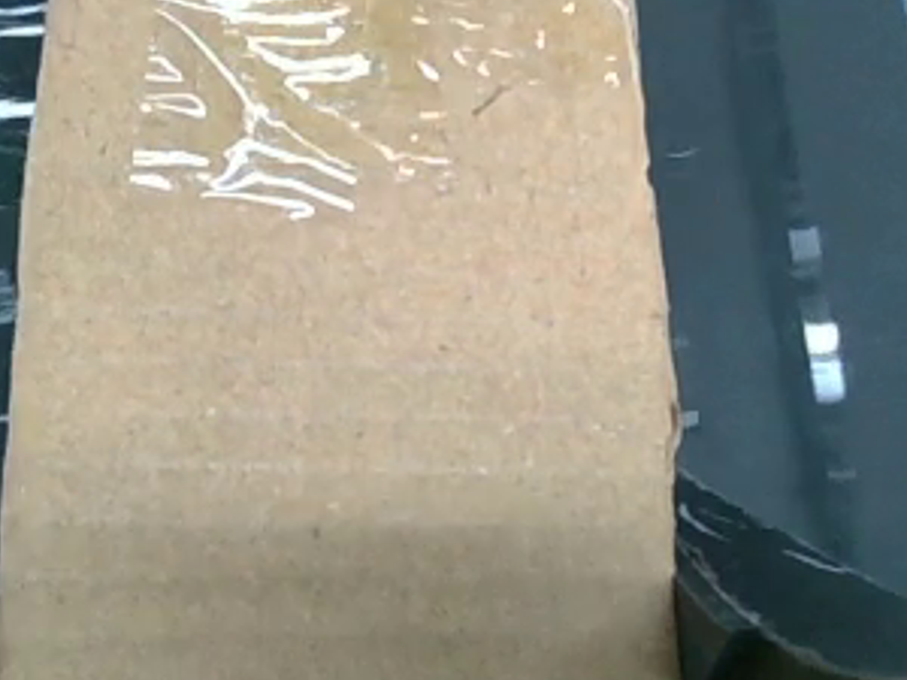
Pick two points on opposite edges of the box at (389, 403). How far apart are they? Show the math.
True size ≈ 4.9 cm
Endpoints: (12, 407), (671, 401)
Size in pixels = √((671 - 12)² + (407 - 401)²) = 659 px
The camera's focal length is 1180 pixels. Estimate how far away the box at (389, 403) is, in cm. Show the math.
Distance = focal length × true size / size in pixels = 1180 × 4.9 / 659 = 8.8 cm
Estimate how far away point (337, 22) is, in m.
0.097
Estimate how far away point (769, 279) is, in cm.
43.7
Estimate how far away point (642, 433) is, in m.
0.089
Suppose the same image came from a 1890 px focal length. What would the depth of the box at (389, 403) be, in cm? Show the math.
Distance = focal length × true size / size in pixels = 1890 × 4.9 / 659 = 14.1 cm
